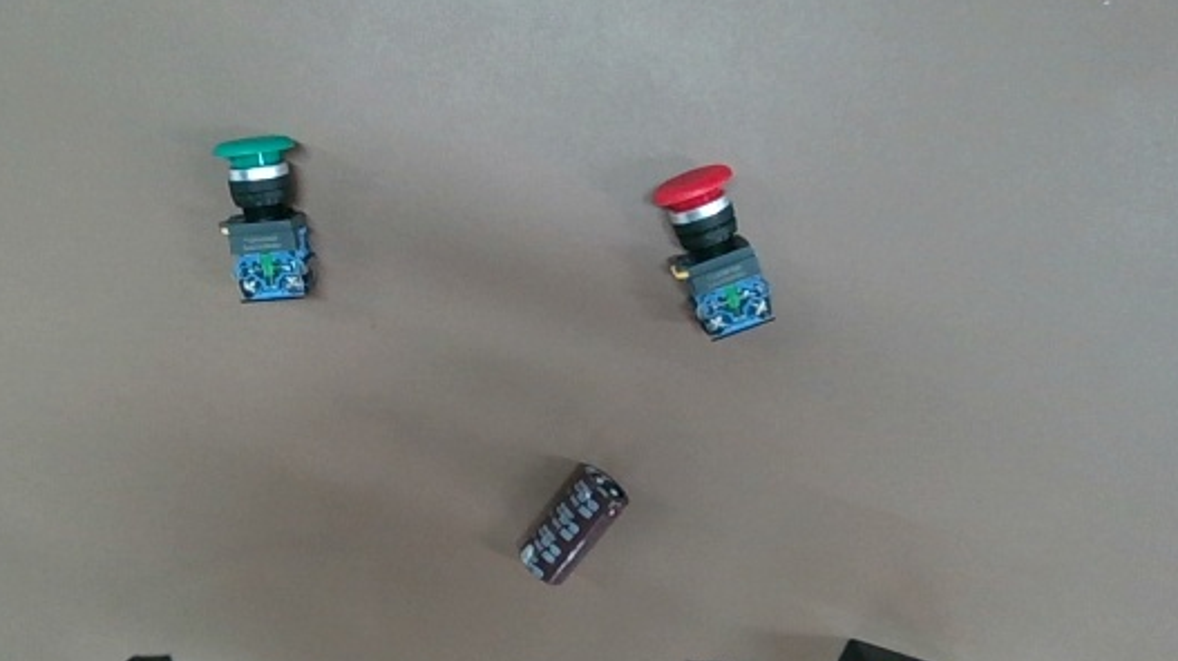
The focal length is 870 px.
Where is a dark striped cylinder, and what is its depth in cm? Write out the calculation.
Position in the image: (573, 519)
Endpoints: (532, 574), (609, 475)
Apparent size = sqrt((609 - 532)**2 + (574 - 475)**2) = 125 px
Real size ~ 6.7 cm
Depth = focal length * real size / apparent size = 870 * 6.7 / 125 = 46.6 cm
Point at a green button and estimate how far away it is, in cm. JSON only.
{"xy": [260, 226], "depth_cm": 41.9}
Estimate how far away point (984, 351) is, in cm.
44.1
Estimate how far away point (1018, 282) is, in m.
0.430
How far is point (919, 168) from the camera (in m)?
0.417
